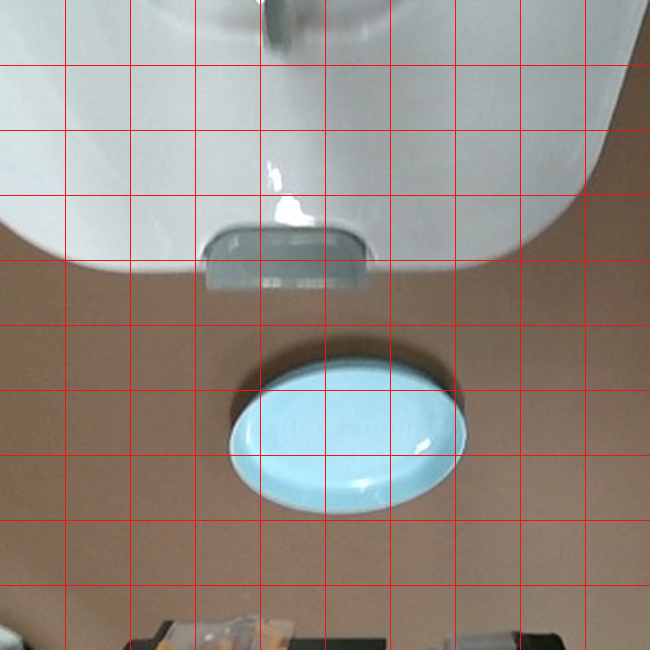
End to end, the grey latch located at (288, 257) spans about 6.4 cm.
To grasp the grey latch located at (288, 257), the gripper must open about 2.5 cm.
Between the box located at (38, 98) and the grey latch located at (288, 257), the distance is 10.2 cm.
